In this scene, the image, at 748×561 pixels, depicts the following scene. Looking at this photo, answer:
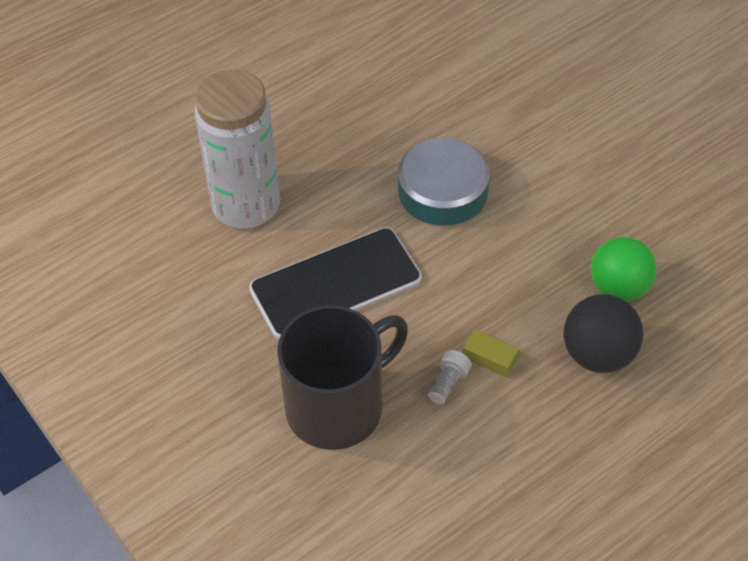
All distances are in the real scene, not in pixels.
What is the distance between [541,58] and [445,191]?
231mm

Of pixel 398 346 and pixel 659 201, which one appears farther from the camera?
pixel 659 201

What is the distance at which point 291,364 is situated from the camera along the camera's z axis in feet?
3.686

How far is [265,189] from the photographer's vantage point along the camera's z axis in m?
1.220

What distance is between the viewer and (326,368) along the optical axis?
3.815 feet

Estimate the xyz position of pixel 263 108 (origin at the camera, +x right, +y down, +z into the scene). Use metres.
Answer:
(-0.094, -0.146, 1.153)

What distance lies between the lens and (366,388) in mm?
1065

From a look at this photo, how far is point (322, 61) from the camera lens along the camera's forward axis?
1.383 m

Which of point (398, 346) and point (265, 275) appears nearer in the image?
point (398, 346)

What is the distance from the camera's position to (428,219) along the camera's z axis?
1.248 m

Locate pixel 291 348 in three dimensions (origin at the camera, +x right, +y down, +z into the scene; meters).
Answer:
(-0.068, 0.056, 1.106)

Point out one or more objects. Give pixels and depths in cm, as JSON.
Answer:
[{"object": "block", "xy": [491, 353], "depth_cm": 115.4}, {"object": "can", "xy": [443, 181], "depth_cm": 124.2}]

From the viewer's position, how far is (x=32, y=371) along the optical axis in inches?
46.05

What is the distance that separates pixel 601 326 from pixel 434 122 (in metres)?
0.319

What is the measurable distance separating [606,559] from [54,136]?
0.668 metres

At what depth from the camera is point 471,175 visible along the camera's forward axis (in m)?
1.246

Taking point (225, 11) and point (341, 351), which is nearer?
point (341, 351)

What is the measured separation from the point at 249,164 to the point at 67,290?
0.204 metres
